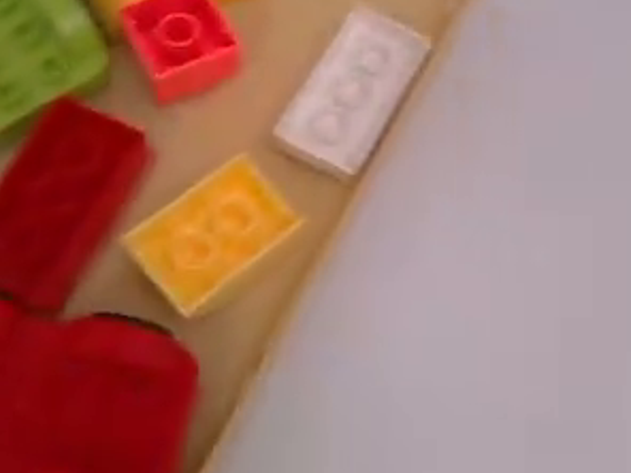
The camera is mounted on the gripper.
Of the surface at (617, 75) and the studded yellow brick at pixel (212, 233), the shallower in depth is the studded yellow brick at pixel (212, 233).
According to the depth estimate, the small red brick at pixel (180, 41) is 11.9 inches from the camera.
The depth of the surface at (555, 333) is 11.3 inches.
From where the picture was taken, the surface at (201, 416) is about 10.5 inches away.
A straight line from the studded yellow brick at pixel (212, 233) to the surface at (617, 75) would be 7.0 inches long.
